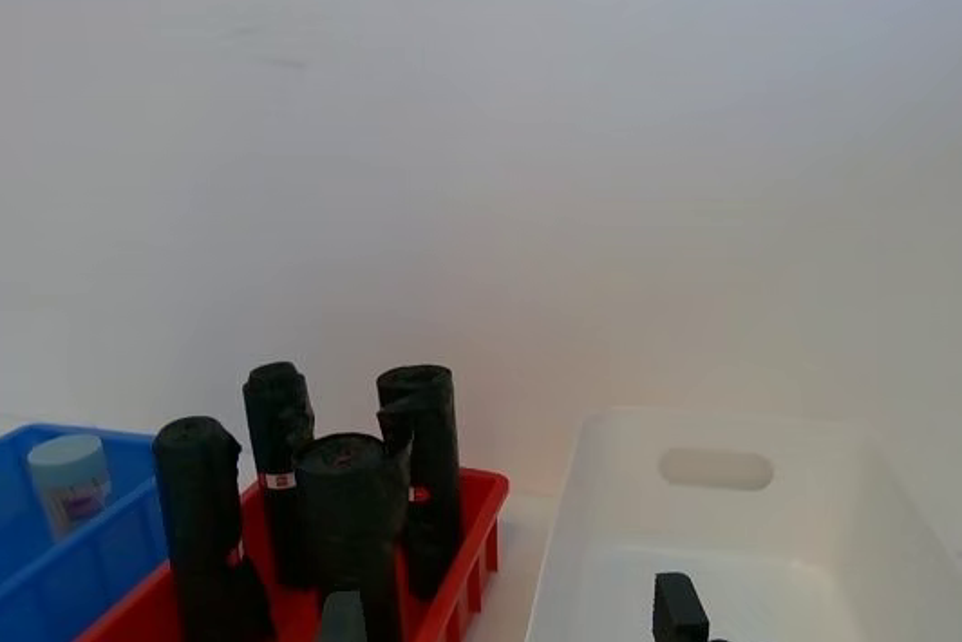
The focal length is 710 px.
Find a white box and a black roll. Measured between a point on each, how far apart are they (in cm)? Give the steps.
White box: at (807, 552), depth ≈ 51.0 cm
Black roll: at (225, 612), depth ≈ 39.8 cm
Difference across the image ≈ 37.7 cm
Depth difference = 51.0 - 39.8 = 11.2 cm
Distance = √(difference across the image² + depth difference²) = √(37.7² + 11.2²) = 39.3 cm
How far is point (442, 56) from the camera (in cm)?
51.5
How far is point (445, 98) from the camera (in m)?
0.526
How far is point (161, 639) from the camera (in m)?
0.407
